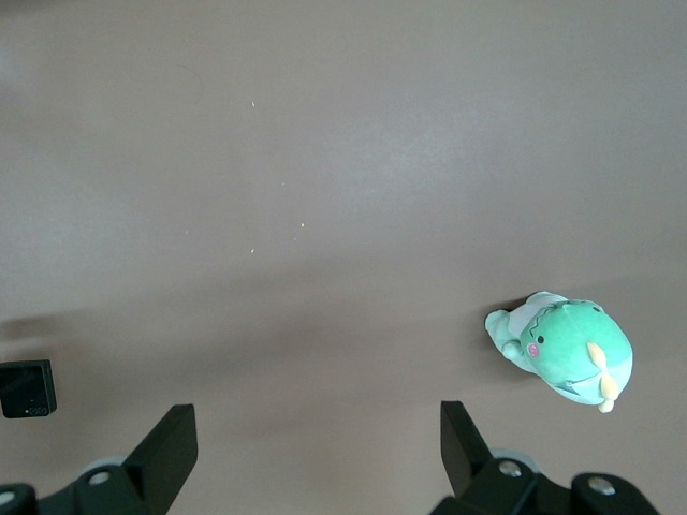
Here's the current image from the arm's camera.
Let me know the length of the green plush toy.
I'd put the green plush toy at 151 mm.
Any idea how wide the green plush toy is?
That'd be about 96 mm.
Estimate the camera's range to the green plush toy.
About 426 mm from the camera.
